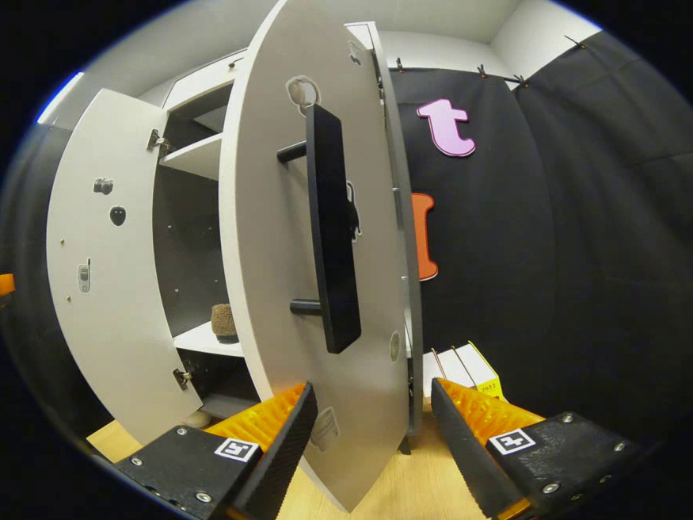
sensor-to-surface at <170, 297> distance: 47.8 cm
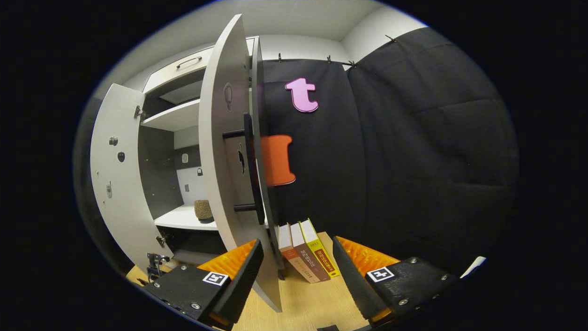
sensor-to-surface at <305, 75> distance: 85.2 cm
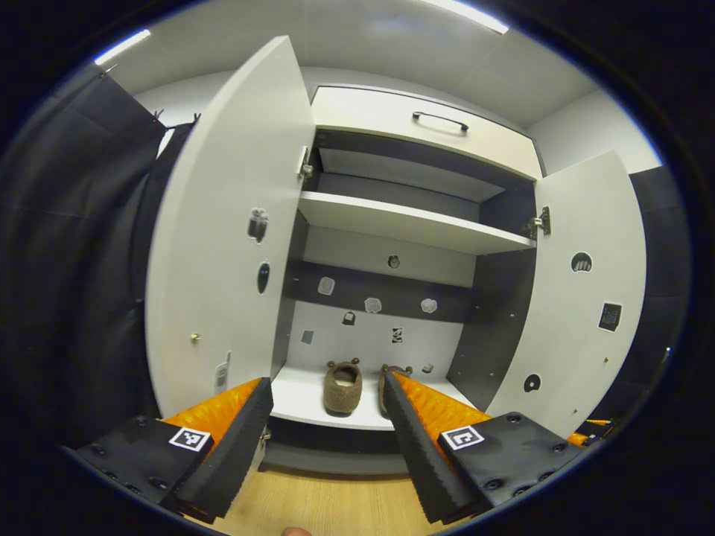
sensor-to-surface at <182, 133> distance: 74.3 cm
